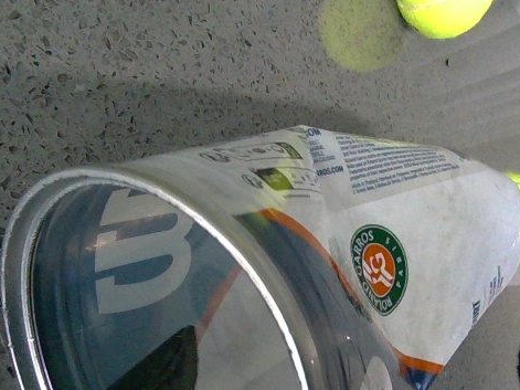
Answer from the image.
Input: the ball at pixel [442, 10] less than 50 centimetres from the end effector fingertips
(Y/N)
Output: Y
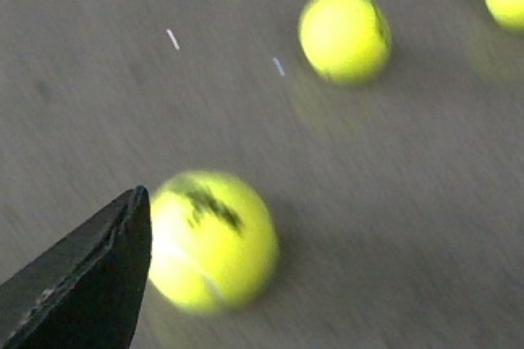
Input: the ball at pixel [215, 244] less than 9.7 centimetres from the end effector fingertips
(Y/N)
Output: N
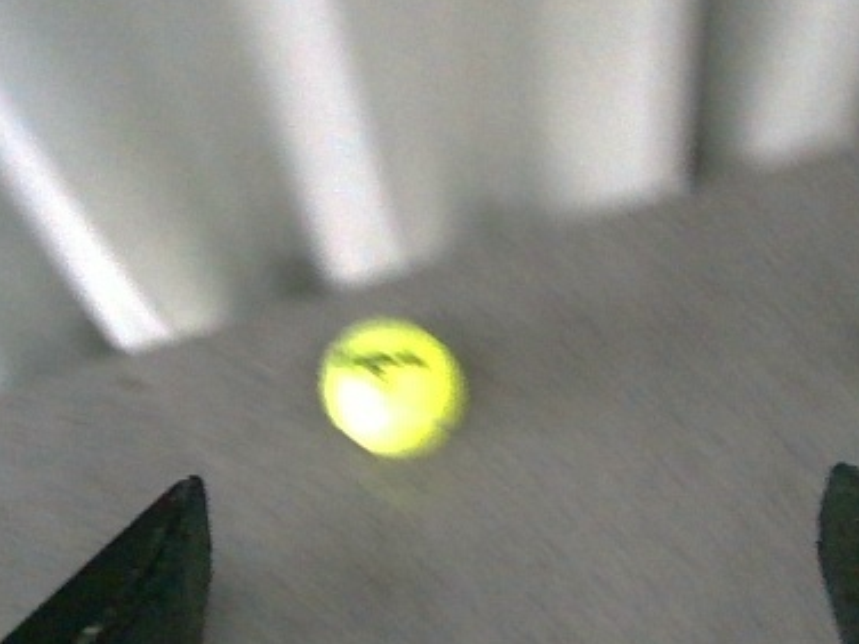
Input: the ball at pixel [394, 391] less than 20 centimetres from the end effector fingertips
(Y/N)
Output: N
